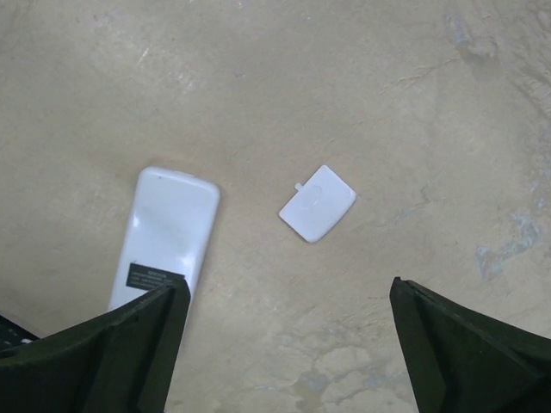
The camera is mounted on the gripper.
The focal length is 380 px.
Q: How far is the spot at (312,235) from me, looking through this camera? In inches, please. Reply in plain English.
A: Roughly 10.5 inches.
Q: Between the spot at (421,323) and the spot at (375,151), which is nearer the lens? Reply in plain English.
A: Going with the spot at (421,323).
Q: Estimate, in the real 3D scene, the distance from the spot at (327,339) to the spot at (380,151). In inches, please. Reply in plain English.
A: It comes to 5.8 inches.
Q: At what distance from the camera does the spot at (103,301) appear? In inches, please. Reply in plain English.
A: Somewhere near 10.8 inches.
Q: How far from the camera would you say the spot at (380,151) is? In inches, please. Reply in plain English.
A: 10.4 inches from the camera.
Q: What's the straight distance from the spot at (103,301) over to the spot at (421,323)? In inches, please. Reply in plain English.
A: I'd say 9.4 inches.
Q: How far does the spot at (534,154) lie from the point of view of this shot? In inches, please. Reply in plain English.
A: Somewhere near 10.6 inches.
